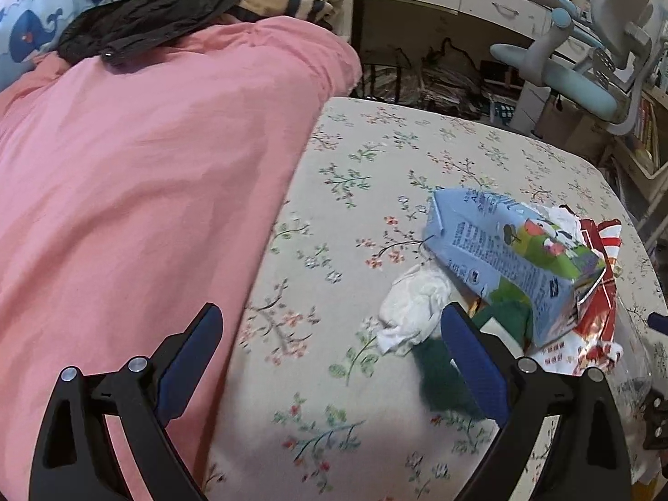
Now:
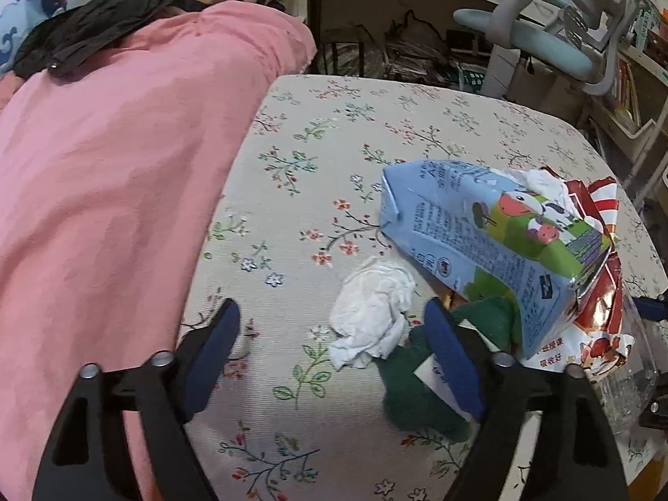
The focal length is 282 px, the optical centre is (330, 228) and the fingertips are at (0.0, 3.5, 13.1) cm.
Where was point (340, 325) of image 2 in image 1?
[390, 317]
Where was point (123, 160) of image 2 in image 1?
[197, 155]
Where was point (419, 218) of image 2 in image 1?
[459, 234]
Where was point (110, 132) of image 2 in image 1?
[183, 128]
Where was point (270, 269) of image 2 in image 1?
[330, 268]
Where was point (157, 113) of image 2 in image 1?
[225, 117]
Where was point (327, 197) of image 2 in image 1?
[379, 213]
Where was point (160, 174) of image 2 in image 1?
[232, 174]
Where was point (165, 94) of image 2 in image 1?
[232, 100]
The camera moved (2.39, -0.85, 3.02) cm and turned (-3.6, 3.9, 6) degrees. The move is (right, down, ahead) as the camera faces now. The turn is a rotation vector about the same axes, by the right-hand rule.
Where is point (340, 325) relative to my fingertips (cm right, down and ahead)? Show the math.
Match in image 1: (390, 317)
Lens distortion: too large to triangulate
Depth ≈ 13.3 cm
Right of the camera ≈ 0.5 cm
Down from the camera ≈ 4.8 cm
Offset = (right, down, depth) - fingertips = (0.5, 4.8, 13.3) - (0.0, 3.5, 13.1) = (0.5, 1.3, 0.2) cm
Would closing now pinch that exact spot? maybe
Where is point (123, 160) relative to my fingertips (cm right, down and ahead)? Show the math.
Match in image 1: (197, 155)
Lens distortion: too large to triangulate
Depth ≈ 15.2 cm
Right of the camera ≈ -14.3 cm
Down from the camera ≈ -4.7 cm
Offset = (right, down, depth) - fingertips = (-14.3, -4.7, 15.2) - (0.0, 3.5, 13.1) = (-14.3, -8.2, 2.1) cm
Would closing now pinch that exact spot? no
